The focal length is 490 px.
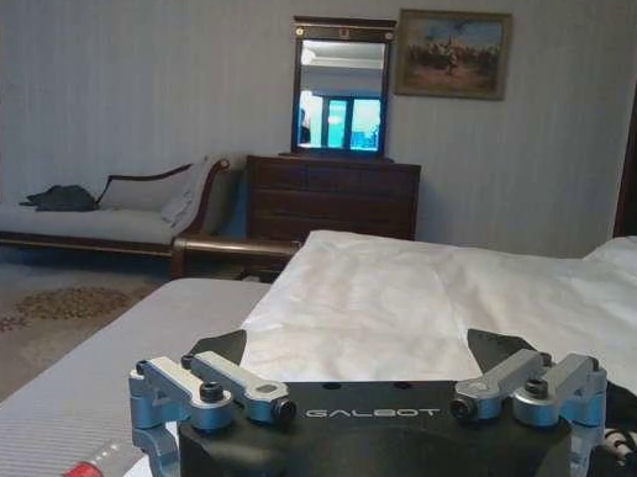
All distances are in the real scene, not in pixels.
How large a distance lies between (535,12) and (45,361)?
144.83 inches

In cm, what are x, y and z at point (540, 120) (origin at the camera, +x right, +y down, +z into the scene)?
(163.3, -87.3, 350.9)

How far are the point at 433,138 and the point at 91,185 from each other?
267.6cm

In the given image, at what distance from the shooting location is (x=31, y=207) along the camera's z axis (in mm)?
3408

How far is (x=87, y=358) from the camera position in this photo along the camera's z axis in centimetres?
112.2

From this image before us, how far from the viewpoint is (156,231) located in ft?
10.37

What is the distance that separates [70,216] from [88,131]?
88.3 centimetres

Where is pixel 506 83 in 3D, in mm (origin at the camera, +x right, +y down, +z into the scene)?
(1376, -1137, 3483)

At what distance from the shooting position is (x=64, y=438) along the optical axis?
2.695 feet

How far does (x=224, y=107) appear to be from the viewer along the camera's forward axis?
3.67m

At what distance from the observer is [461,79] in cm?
350.1

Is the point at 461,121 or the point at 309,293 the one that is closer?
the point at 309,293

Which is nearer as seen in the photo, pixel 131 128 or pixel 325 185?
pixel 325 185

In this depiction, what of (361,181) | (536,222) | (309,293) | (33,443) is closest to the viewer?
(33,443)

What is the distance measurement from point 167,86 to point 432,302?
3.24 meters

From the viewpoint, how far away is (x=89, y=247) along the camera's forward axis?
320.0 cm

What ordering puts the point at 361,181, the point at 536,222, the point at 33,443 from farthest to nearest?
the point at 536,222 → the point at 361,181 → the point at 33,443

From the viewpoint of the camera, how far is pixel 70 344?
7.350 ft

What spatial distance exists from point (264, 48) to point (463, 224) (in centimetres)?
199.3

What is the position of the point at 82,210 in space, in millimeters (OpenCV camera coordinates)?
(-1723, -208, 3580)

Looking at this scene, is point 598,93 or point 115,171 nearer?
point 598,93

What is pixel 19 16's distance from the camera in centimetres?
368.5

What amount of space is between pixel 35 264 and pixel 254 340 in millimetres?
3243
